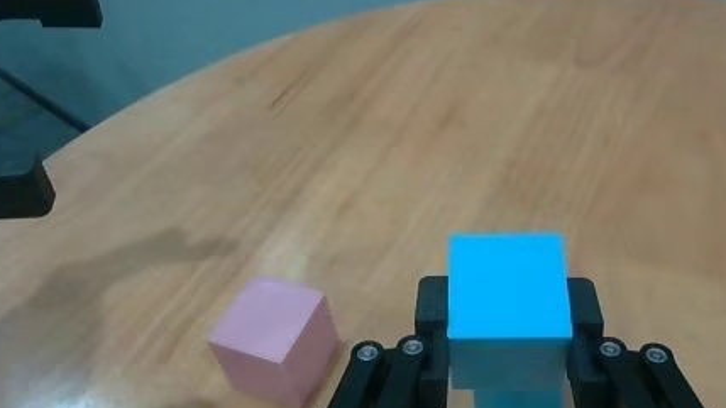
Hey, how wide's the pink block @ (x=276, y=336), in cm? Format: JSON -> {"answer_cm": 4.2}
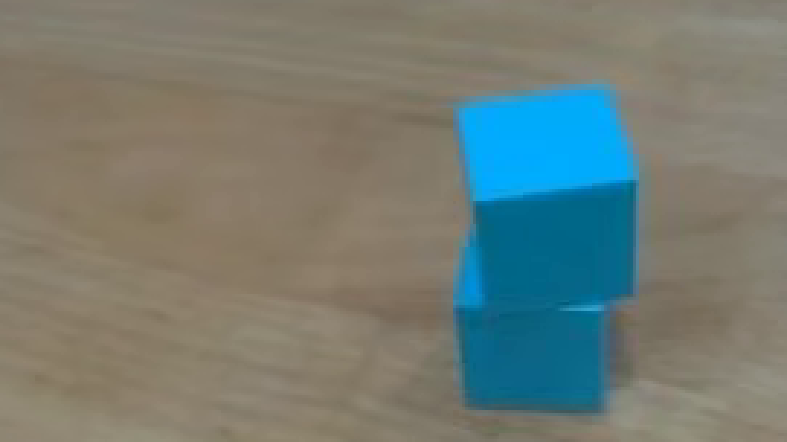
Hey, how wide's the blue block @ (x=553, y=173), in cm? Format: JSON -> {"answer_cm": 2.9}
